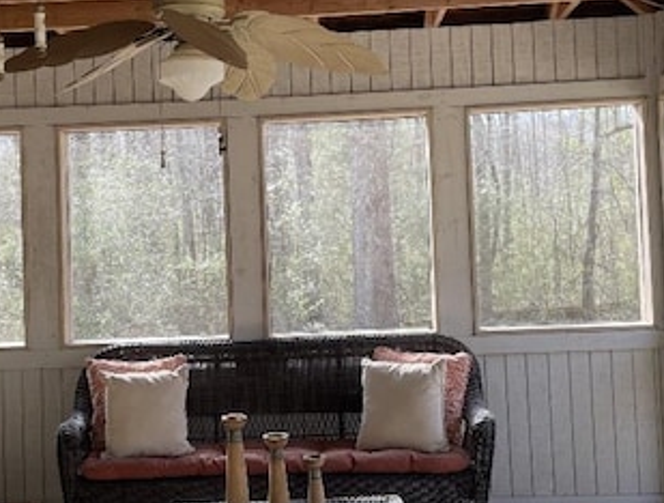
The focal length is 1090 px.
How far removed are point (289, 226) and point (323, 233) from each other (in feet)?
0.63

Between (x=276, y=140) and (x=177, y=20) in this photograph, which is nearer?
(x=177, y=20)

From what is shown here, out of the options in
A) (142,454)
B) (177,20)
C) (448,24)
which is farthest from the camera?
(448,24)

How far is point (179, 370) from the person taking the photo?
5.42 m

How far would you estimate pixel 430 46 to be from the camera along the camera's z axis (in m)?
5.90

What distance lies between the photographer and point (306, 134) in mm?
5947

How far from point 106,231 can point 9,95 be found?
927mm

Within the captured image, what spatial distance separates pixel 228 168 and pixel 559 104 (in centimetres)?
182

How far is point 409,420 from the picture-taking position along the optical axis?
5.14 meters

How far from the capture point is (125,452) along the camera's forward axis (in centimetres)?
511

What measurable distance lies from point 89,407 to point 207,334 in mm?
852

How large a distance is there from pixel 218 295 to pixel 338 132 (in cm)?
111

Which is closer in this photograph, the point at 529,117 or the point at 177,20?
the point at 177,20

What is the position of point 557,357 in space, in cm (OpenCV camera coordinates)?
(119, 56, 589)

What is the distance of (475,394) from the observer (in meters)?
5.37

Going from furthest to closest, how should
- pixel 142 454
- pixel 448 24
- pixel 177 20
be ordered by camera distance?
pixel 448 24 → pixel 142 454 → pixel 177 20

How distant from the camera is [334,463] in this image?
4972 mm

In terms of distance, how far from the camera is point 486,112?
19.4 feet

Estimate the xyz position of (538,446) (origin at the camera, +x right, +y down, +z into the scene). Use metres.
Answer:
(1.08, 1.02, 5.89)

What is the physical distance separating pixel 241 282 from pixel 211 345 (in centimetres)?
38

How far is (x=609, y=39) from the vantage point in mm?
5877

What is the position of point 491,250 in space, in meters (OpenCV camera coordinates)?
(0.86, -0.01, 5.96)

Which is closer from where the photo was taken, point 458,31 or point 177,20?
point 177,20
